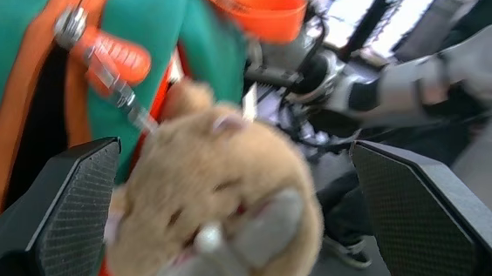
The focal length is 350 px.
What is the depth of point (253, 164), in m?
0.117
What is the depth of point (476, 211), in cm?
6.3
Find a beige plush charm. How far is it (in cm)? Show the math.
Location: (215, 218)
Edge pixels: (129, 179), (306, 274)
Size in the image = √((306 - 129)² + (274 - 179)²) = 201 px
True size ≈ 6.9 cm
Depth = focal length · true size / size in the image = 350 · 6.9 / 201 = 12.0 cm
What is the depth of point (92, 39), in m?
0.113
